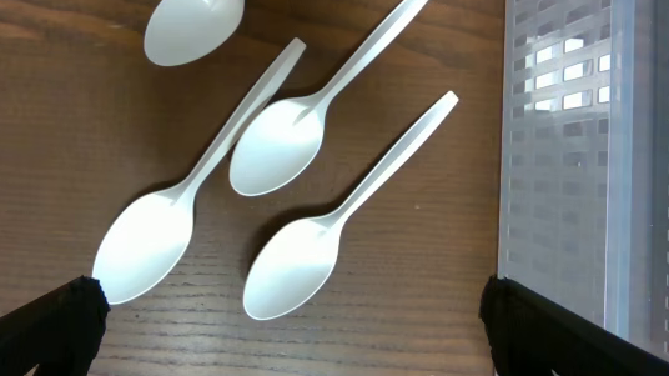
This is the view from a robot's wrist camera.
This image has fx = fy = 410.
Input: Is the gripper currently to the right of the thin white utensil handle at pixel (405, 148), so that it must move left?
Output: Nope
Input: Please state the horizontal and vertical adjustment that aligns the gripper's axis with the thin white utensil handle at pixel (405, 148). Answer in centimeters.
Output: 6.6 to the right, 2.5 down
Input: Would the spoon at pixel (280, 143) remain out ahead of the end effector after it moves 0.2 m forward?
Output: Nope
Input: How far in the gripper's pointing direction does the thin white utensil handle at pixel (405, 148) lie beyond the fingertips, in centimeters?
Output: 14.0
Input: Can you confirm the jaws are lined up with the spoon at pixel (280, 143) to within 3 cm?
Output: Yep
